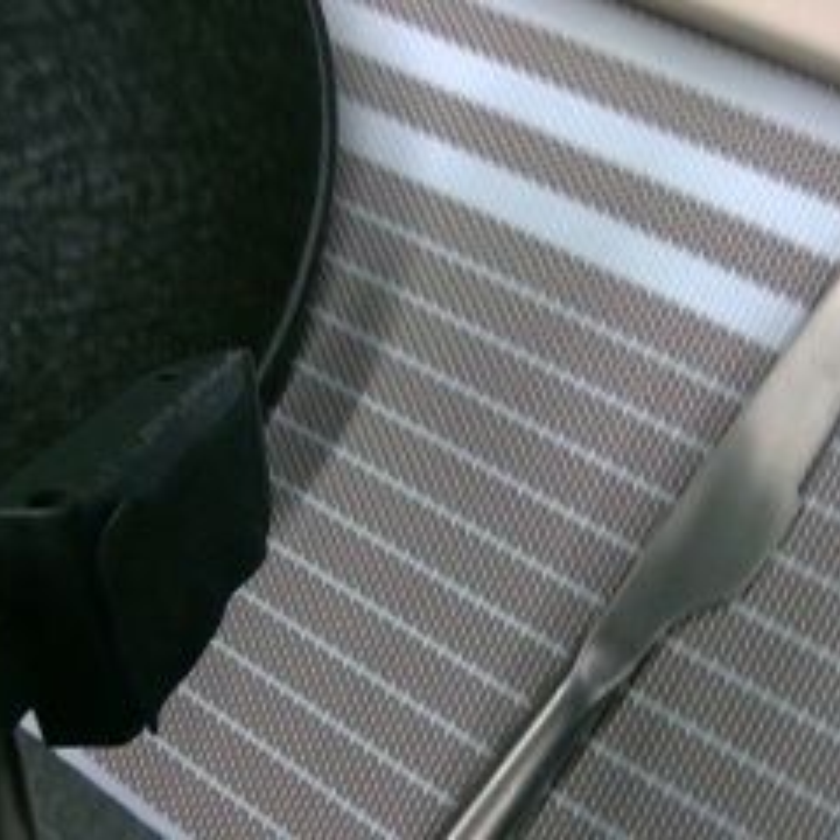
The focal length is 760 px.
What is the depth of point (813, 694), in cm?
15.0
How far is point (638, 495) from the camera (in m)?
0.160
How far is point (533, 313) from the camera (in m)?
0.169
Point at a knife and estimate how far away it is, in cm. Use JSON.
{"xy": [733, 516], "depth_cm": 15.5}
